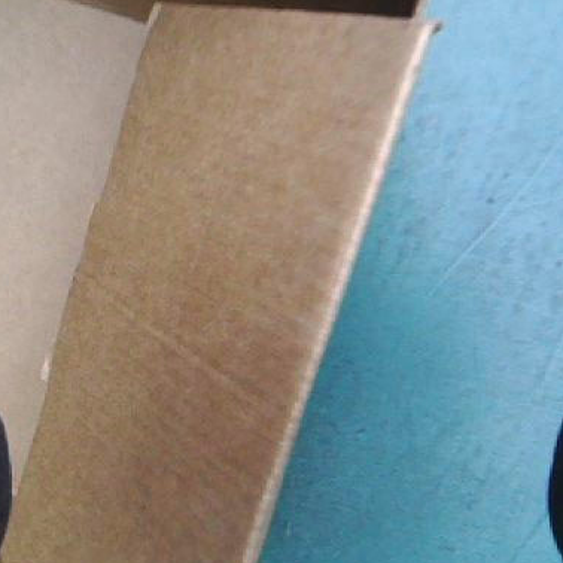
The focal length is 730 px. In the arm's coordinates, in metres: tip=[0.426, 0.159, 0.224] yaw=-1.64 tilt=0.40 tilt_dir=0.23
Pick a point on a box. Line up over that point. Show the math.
Box: pixel (276, 66)
Spot straight below the gripper: (291, 427)
Offset right in the image ≈ -0.006 m
Offset up in the image ≈ 0.076 m
Image right, in the arm's axes = (cos(yaw), sin(yaw)) = (cos(-1.64), sin(-1.64)) = (-0.069, -0.998)
Image up, in the arm's axes = (-sin(yaw), cos(yaw)) = (0.998, -0.069)
Move = offset right × image right + offset up × image up = -0.006 × (-0.069, -0.998) + 0.076 × (0.998, -0.069) = (0.076, 0.001) m
Goal = tip + move = (0.426, 0.159) + (0.076, 0.001) = (0.502, 0.160) m
Length of the move = √(0.076² + 0.001²) = 0.076 m
Lined up before the move (within 0.02 m)? 0.076 ≥ 0.02, so no
